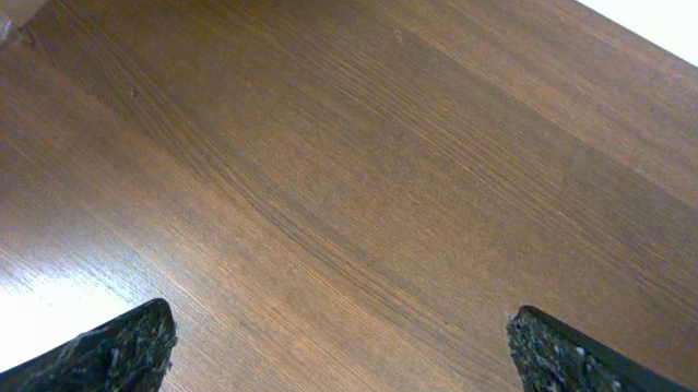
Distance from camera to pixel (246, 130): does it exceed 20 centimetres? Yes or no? yes
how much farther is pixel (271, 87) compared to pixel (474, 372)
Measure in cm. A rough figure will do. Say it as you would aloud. six centimetres
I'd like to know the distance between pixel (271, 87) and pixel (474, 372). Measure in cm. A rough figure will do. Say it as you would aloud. thirty-six centimetres
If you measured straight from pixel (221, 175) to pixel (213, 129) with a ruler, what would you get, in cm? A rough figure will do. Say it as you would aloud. five centimetres
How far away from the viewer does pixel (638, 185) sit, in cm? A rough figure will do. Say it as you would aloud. thirty-seven centimetres
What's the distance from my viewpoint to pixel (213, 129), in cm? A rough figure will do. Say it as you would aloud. thirty-nine centimetres
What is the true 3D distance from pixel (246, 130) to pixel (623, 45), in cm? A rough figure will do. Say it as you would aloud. forty-four centimetres
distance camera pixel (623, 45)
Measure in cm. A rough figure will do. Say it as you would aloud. forty centimetres
